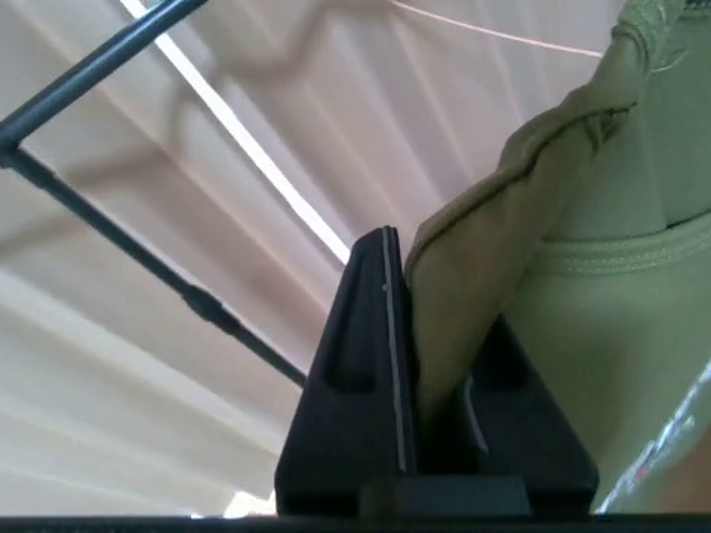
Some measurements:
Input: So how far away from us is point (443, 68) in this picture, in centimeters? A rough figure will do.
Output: about 75cm
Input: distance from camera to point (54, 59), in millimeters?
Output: about 592mm
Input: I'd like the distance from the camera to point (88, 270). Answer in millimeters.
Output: about 775mm
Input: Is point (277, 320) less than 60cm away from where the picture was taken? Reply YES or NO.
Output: NO
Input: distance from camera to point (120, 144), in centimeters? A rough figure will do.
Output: about 68cm
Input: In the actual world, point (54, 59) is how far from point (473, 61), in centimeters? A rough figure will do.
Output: about 58cm
